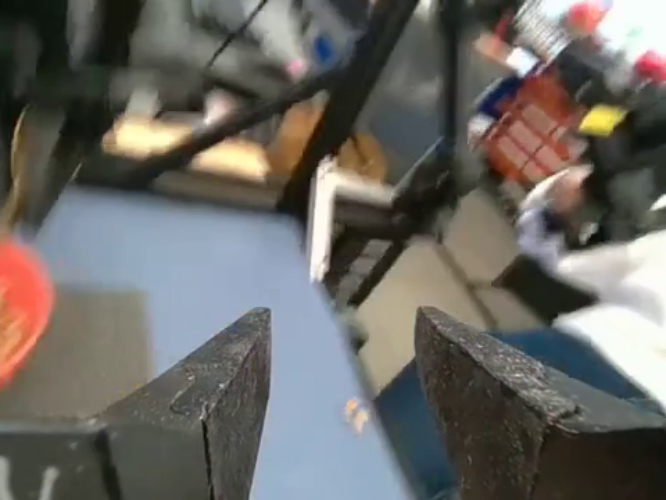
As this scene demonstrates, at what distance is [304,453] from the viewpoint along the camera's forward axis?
1.270ft

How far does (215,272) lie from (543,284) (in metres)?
2.223

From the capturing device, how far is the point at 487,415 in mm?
74

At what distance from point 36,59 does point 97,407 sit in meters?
0.245

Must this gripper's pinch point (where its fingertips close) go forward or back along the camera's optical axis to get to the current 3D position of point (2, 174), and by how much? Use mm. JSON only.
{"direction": "forward", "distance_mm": 105}

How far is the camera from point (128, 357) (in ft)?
1.218

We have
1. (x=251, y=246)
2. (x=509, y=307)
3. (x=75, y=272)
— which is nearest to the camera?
(x=75, y=272)

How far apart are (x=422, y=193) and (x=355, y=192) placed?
10.8 centimetres

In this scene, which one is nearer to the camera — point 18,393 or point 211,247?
point 18,393

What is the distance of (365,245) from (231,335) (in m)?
0.646

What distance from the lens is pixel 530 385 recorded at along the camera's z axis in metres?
0.068

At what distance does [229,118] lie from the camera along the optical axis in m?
0.520

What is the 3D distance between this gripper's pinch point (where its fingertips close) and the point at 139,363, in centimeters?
32.1

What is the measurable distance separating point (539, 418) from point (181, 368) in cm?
5.4

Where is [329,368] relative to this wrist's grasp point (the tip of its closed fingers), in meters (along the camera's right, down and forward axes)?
(-0.008, 0.104, 0.362)

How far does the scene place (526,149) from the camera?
10.945ft

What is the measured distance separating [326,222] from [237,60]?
0.399 m

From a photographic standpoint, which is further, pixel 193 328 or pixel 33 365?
pixel 193 328

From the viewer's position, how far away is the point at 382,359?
166.2cm

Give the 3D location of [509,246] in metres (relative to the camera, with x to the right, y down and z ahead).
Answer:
(1.151, -0.022, 3.009)

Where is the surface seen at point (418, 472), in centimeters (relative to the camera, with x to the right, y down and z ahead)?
(8.2, 21.5, 43.6)

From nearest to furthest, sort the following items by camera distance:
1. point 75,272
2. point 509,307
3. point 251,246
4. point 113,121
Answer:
point 113,121
point 75,272
point 251,246
point 509,307

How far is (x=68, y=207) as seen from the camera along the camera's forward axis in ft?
1.505

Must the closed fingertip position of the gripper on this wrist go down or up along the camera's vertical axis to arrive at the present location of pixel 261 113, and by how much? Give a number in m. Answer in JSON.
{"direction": "up", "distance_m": 0.180}

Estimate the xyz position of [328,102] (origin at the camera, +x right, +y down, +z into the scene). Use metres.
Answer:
(-0.007, -0.181, 0.554)

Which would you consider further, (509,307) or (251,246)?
(509,307)

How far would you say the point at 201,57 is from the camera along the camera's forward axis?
747 millimetres
